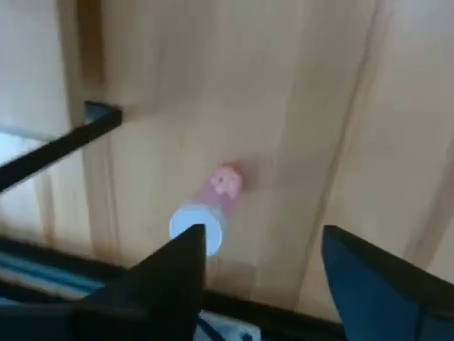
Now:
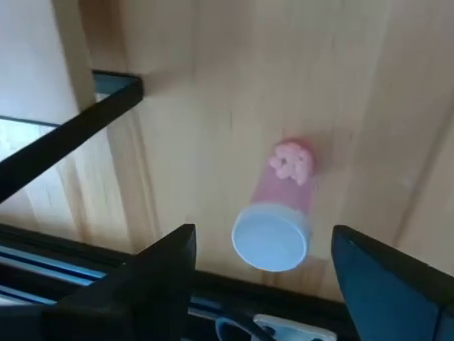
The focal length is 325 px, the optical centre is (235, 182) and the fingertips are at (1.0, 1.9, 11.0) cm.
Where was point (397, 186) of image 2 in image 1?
[306, 204]
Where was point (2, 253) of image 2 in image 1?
out of view
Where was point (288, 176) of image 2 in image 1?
[224, 191]
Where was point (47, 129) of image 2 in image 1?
[33, 143]
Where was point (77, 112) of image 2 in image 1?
[69, 129]
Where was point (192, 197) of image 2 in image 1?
[149, 209]
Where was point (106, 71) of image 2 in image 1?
[93, 102]
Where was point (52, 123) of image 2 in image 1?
[44, 136]
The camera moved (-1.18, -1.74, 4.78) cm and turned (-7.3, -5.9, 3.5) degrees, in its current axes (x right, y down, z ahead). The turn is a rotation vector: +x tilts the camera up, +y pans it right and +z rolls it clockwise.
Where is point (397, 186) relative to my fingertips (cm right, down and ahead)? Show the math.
Same point in image 1: (306, 204)
Lens distortion: small
Corrected for the turn = (306, 204) rotated by (7.3, 5.9, -3.5) degrees = (342, 157)
Shift in x = 342 - 397 = -55 px
Pixels from centre = 342 - 235 = 107 px
Depth = (focal length * move right - pixels from centre * move ahead) / shift = (325 * (-1.18) - 107 * 4.78) / (-55) = (-383.5 - 511.46) / (-55) = -894.96 / (-55) = 16.3 cm
Right of the camera = (x - centre x) * depth / focal length = (397 - 235) * 16.3 / 325 = 8.1 cm
Down from the camera = (y - centre y) * depth / focal length = (186 - 182) * 16.3 / 325 = 0.2 cm
Offset = (right, down, depth) - fingertips = (8.1, 0.2, 16.3) - (1.0, 1.9, 11.0) = (7.1, -1.7, 5.3) cm
Would the fingertips close on that exact spot? no
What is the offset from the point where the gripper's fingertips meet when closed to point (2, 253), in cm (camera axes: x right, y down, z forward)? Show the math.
Same point in image 1: out of view, so can't triangulate
Estimated depth: about 23.8 cm
Right of the camera: about -17.3 cm
Down from the camera: about 5.3 cm
Offset = (right, down, depth) - fingertips = (-17.3, 5.3, 23.8) - (1.0, 1.9, 11.0) = (-18.3, 3.4, 12.8) cm
Would the fingertips close on that exact spot? no
